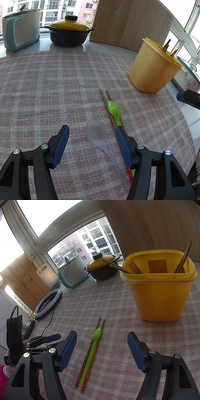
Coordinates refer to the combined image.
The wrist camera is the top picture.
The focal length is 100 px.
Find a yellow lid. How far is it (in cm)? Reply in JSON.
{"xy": [69, 25], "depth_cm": 26.4}
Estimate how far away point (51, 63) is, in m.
0.248
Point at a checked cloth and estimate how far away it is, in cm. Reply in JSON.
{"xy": [42, 90], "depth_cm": 19.1}
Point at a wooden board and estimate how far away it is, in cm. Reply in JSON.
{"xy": [131, 24], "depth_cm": 37.7}
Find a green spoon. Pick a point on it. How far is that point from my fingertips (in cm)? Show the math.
Where the fingertips would meet: at (91, 128), depth ≈ 13.1 cm
Green spoon: at (113, 110), depth ≈ 19.6 cm
Forward = object depth - fingertip depth = 19.6 - 13.1 = 6.5 cm
Right of the fingertips ≈ 4.4 cm
Down from the fingertips ≈ -1.7 cm
Distance = sqrt(forward^2 + right^2 + down^2) = sqrt(6.5^2 + 4.4^2 + (-1.7)^2) = 8.0 cm
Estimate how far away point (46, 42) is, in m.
0.324
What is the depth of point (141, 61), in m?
0.233
